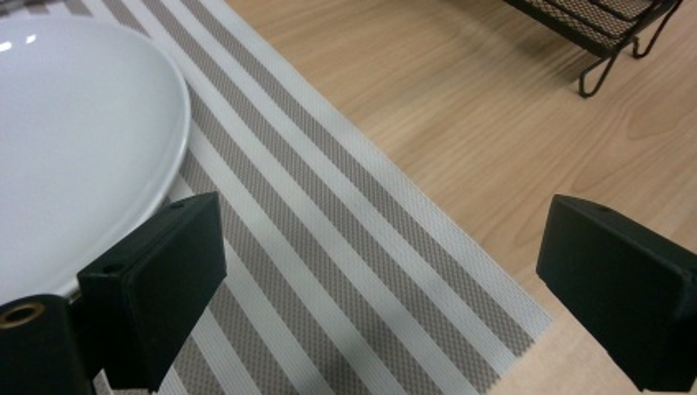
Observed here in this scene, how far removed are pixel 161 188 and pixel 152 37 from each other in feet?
0.462

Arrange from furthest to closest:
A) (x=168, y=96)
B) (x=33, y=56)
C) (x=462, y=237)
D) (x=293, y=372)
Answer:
1. (x=33, y=56)
2. (x=168, y=96)
3. (x=462, y=237)
4. (x=293, y=372)

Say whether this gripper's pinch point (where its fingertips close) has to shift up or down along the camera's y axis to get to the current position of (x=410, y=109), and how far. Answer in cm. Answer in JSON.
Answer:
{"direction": "up", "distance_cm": 6.0}

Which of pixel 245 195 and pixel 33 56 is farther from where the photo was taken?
pixel 33 56

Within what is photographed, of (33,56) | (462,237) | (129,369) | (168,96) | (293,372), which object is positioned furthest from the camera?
(33,56)

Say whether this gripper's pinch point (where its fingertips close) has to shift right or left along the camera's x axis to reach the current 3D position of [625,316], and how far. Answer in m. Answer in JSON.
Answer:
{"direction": "right", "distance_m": 0.044}

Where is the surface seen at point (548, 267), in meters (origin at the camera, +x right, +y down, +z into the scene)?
(0.051, 0.018, 0.090)

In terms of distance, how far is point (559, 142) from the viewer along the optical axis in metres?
0.207

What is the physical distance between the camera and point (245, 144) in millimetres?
200

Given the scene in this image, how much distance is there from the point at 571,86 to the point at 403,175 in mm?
135

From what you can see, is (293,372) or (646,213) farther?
(646,213)

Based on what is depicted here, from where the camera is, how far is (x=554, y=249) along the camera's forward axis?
87 millimetres

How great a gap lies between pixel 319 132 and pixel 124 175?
0.106 m

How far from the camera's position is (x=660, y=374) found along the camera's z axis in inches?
2.52

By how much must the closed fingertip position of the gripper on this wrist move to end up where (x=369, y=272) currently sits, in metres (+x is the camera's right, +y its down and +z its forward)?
(0.000, 0.028, 0.054)

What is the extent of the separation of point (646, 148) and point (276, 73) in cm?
22.7

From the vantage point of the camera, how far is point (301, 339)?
0.151 metres

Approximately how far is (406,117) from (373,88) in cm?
3.0

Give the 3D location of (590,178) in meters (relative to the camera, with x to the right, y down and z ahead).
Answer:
(0.135, -0.010, 0.195)

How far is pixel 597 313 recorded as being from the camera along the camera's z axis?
0.248 feet

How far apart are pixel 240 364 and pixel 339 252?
63 mm

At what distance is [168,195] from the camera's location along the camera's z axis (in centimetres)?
18.3

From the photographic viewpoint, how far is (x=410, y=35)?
250 millimetres

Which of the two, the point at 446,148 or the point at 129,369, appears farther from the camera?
the point at 446,148

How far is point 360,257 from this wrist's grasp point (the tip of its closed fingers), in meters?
0.061

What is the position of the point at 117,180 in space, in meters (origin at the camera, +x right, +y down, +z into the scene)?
(-0.120, -0.009, 0.184)

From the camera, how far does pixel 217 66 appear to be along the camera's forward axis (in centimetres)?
23.0
